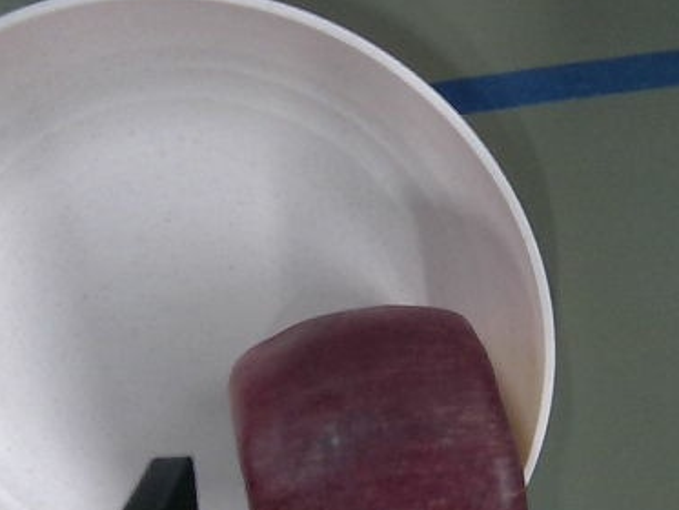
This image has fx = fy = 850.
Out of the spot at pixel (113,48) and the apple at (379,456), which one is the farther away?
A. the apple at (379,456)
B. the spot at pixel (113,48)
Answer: B
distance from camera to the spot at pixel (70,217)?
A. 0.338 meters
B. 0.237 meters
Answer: B
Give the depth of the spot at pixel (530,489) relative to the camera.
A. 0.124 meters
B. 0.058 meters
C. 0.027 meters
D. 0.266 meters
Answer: D
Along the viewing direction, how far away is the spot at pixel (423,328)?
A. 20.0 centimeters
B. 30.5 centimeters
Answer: A
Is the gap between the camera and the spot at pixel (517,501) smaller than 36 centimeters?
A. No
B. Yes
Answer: B
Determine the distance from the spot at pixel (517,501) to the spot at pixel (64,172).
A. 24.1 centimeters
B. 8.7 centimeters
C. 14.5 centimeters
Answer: C
